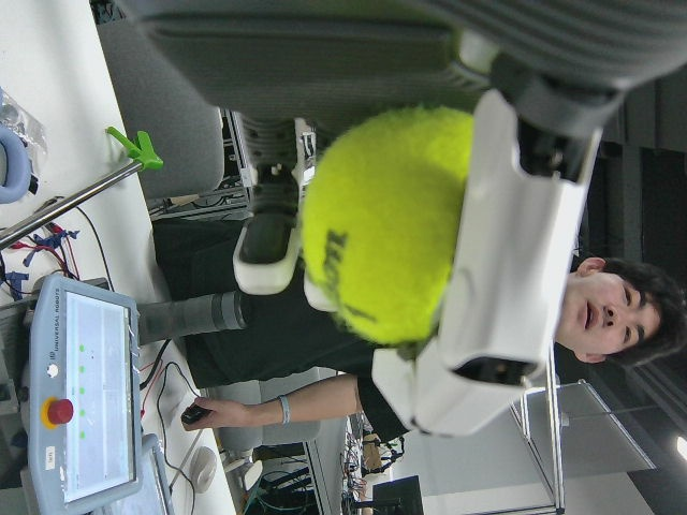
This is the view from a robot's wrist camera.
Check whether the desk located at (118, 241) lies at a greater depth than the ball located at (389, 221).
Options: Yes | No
Yes
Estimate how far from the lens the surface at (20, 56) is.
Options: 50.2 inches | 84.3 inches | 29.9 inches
29.9 inches
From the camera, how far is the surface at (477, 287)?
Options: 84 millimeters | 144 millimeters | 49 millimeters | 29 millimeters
84 millimeters
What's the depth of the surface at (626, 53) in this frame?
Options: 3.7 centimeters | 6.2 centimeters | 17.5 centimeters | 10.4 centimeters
6.2 centimeters
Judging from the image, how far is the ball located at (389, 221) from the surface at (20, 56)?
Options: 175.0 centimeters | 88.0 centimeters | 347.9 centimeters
88.0 centimeters
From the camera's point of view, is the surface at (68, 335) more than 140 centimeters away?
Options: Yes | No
No
